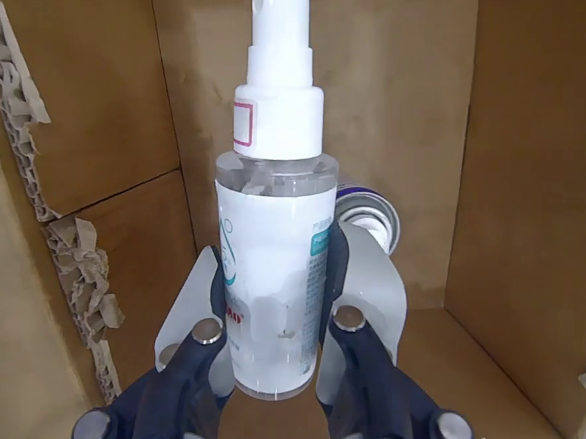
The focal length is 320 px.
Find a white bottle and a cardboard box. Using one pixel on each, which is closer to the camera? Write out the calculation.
White bottle: at (275, 187), depth: about 9.0 cm
Cardboard box: at (496, 36), depth: about 18.0 cm
Depths: 9.0 < 18.0
Closer to the camera: white bottle
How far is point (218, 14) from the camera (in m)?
0.206
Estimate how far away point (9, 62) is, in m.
0.092
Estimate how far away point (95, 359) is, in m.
0.133
